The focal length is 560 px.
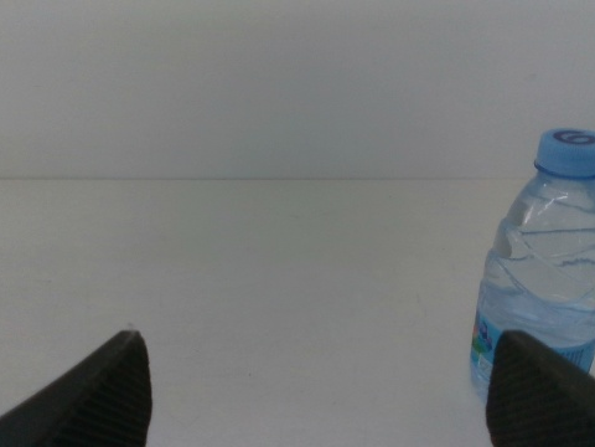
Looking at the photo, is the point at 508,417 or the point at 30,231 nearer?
the point at 508,417

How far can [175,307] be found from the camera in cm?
41.8

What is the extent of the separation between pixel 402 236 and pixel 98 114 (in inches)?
14.22

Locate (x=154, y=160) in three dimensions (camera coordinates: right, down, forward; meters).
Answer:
(-0.165, -0.072, 0.647)

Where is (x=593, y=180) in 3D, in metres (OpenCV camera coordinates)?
(0.136, -0.020, 0.261)

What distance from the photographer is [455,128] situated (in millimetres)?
609

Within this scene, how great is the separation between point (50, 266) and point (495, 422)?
427mm

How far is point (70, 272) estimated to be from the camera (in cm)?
45.7

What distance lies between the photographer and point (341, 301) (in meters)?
0.427

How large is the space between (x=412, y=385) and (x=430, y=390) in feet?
0.037

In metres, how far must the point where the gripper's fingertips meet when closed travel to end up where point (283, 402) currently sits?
0.231

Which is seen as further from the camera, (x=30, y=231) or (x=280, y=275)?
(x=30, y=231)

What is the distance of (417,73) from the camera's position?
1.912 ft

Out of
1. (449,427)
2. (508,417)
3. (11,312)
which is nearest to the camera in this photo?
(508,417)

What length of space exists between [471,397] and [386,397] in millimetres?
51

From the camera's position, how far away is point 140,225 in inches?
20.74

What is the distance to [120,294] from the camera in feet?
1.411

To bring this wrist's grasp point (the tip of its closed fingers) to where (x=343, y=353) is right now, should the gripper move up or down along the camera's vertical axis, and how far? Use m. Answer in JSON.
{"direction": "down", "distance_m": 0.055}

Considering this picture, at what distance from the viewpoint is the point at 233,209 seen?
21.99 inches

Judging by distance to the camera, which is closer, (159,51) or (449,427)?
(449,427)

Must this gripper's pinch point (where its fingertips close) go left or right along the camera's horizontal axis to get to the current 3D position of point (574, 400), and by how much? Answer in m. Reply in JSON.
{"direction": "right", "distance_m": 0.037}

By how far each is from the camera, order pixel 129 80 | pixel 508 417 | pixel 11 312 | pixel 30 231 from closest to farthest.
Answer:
pixel 508 417
pixel 11 312
pixel 30 231
pixel 129 80

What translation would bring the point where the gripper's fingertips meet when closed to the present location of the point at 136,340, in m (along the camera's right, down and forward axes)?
(-0.036, -0.009, -0.010)

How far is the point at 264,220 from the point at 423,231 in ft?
0.491

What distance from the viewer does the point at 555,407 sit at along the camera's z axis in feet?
0.302

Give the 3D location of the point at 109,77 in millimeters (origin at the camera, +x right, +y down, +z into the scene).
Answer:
(-202, -157, 603)

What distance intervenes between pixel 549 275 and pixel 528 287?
12 mm
